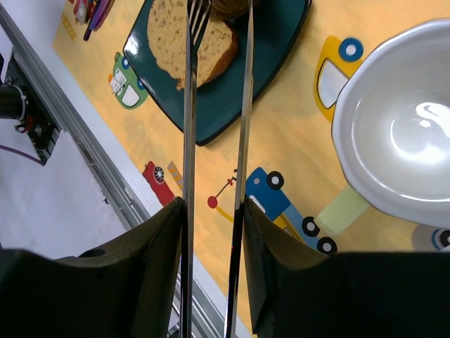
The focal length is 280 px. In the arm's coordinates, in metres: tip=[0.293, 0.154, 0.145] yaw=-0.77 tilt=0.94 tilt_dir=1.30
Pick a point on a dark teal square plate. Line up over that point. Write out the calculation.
Dark teal square plate: at (278, 17)
Spot straight below the gripper: (295, 179)
Error right in the picture ≈ -0.011 m
Error up in the picture ≈ 0.140 m
Picture right, in the arm's axes = (cos(yaw), sin(yaw)) = (cos(-0.77), sin(-0.77)) = (0.718, -0.696)
Picture up, in the arm's axes = (-sin(yaw), cos(yaw)) = (0.696, 0.718)
Move = error right · picture right + error up · picture up = -0.011 · (0.718, -0.696) + 0.140 · (0.696, 0.718) = (0.090, 0.108) m
Goal = tip + move = (0.293, 0.154) + (0.090, 0.108) = (0.383, 0.262) m
Distance to move = √(0.090² + 0.108²) = 0.141 m
Already lined up (within 0.02 m)? 0.141 ≥ 0.02, so no
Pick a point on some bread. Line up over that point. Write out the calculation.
Bread: at (166, 29)
Spot straight below the gripper: (295, 179)
Error right in the picture ≈ -0.130 m
Error up in the picture ≈ 0.151 m
Picture right, in the arm's axes = (cos(yaw), sin(yaw)) = (cos(-0.77), sin(-0.77)) = (0.718, -0.696)
Picture up, in the arm's axes = (-sin(yaw), cos(yaw)) = (0.696, 0.718)
Move = error right · picture right + error up · picture up = -0.130 · (0.718, -0.696) + 0.151 · (0.696, 0.718) = (0.012, 0.199) m
Goal = tip + move = (0.293, 0.154) + (0.012, 0.199) = (0.305, 0.353) m
Distance to move = √(0.012² + 0.199²) = 0.199 m
Already lined up (within 0.02 m)? 0.199 ≥ 0.02, so no
